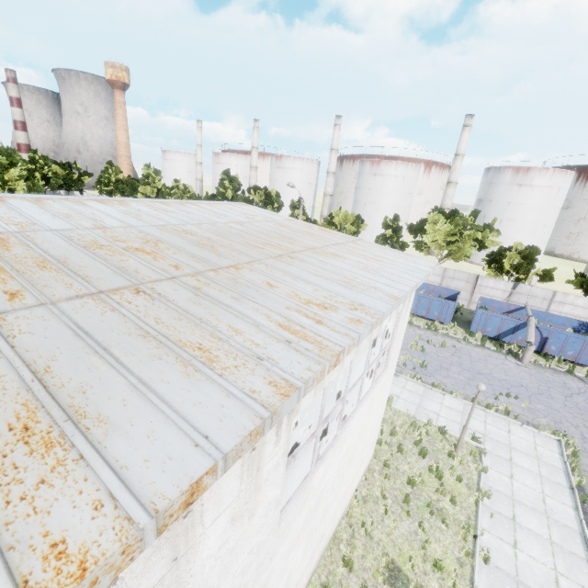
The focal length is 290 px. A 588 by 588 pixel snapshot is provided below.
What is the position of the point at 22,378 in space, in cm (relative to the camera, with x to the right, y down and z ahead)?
(-206, 64, 223)

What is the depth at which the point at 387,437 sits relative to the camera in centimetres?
1297

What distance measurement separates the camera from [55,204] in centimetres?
688

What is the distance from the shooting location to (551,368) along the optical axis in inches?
806

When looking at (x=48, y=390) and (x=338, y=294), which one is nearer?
(x=48, y=390)

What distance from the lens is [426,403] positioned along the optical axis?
15.5 metres

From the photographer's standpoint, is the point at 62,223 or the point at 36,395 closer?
the point at 36,395

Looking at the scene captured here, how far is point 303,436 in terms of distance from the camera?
34.5 feet

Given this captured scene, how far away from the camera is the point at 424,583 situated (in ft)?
26.7

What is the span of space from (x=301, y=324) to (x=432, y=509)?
10.5 m

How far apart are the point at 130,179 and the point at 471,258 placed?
73.4 metres

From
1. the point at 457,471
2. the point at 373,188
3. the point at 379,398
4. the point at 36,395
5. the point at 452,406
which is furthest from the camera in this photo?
the point at 373,188

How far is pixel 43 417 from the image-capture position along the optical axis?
6.46 ft

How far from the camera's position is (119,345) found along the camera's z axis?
109 inches

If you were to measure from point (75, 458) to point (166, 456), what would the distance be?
0.51 m

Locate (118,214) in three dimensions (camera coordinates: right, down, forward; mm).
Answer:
(-4263, -1935, 7160)

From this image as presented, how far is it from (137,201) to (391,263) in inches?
306

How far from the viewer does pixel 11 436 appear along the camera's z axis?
181 centimetres

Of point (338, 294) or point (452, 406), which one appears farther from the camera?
point (452, 406)

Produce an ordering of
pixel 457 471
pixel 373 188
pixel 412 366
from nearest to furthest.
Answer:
1. pixel 457 471
2. pixel 412 366
3. pixel 373 188

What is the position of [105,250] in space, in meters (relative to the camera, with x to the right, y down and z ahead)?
(-3.14, -0.72, 4.88)

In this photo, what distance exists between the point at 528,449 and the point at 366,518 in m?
8.93

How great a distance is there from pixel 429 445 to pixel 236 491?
12545 millimetres
